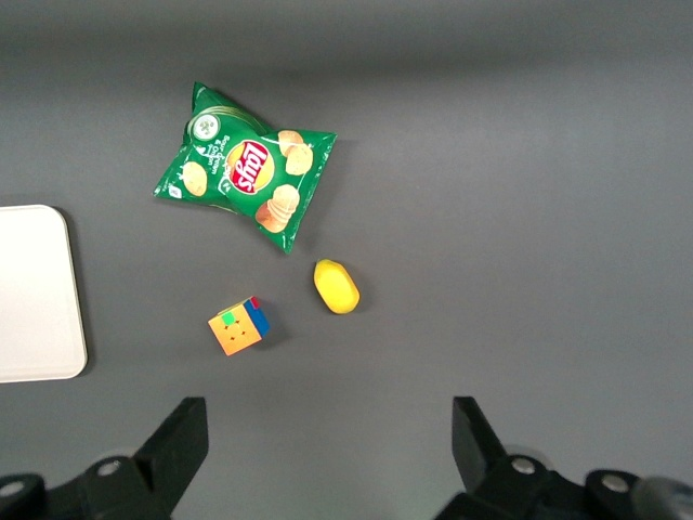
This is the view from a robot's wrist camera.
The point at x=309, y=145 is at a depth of 21.6 inches.
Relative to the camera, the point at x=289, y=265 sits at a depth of 24.0 inches.
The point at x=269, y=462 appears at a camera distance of 26.0 inches.
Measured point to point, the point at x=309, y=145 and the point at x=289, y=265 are 6.7 inches apart.
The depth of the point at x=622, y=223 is 23.7 inches.
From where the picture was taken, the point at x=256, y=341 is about 23.8 inches away.
